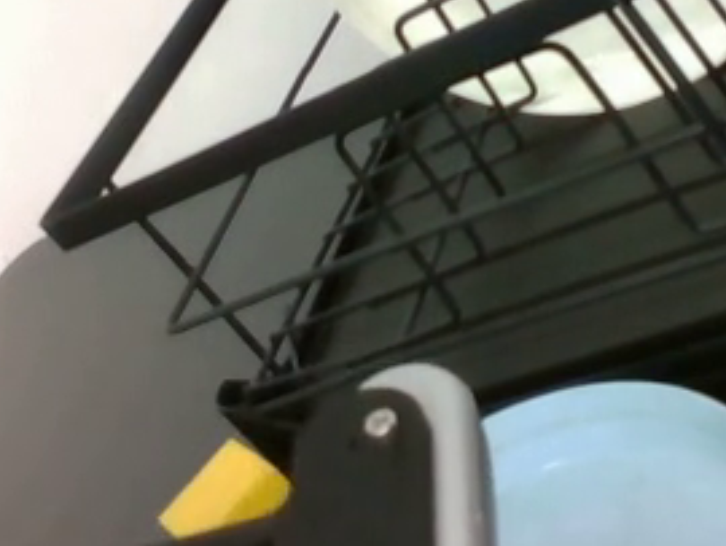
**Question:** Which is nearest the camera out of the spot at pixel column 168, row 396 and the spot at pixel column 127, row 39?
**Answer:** spot at pixel column 168, row 396

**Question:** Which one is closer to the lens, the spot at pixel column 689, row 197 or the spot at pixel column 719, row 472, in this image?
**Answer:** spot at pixel column 719, row 472

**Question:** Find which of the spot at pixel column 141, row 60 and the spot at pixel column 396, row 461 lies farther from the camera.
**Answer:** spot at pixel column 141, row 60

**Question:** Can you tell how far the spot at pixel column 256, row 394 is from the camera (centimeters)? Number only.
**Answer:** 56.8

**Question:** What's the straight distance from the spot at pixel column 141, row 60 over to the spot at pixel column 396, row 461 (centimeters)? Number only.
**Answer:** 63.8

